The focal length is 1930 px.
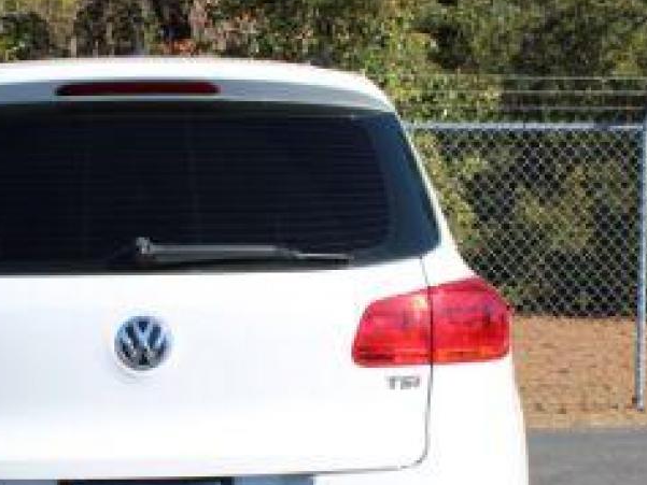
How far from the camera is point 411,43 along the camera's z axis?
1687 cm

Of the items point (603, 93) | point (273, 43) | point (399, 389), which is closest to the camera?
point (399, 389)

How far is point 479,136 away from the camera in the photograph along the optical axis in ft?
57.2

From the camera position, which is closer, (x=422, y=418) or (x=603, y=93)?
(x=422, y=418)

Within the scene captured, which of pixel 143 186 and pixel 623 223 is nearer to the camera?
pixel 143 186

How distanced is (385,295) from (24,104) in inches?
39.7

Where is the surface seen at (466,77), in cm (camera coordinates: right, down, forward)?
(119, -138, 1624)

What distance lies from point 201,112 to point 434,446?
3.28 ft

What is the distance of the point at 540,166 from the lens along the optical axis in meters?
17.8

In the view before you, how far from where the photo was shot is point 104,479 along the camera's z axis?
444cm

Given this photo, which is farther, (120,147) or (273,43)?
(273,43)

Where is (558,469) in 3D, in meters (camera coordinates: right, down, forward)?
(1.18, 1.14, 9.72)

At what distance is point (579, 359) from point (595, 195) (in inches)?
115

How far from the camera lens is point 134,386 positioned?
4483 mm

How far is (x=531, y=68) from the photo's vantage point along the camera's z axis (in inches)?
759

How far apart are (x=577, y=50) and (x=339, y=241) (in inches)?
584

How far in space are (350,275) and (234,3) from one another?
41.8ft

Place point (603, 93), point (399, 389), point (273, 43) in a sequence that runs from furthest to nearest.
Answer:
point (273, 43) > point (603, 93) > point (399, 389)

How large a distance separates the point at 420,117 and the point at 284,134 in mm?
11833

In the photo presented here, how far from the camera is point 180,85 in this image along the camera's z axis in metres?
4.77

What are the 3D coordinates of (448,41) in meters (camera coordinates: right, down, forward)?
(1.24, -2.00, 19.36)

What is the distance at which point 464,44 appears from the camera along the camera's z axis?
19.2m

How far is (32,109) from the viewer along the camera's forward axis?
4726mm
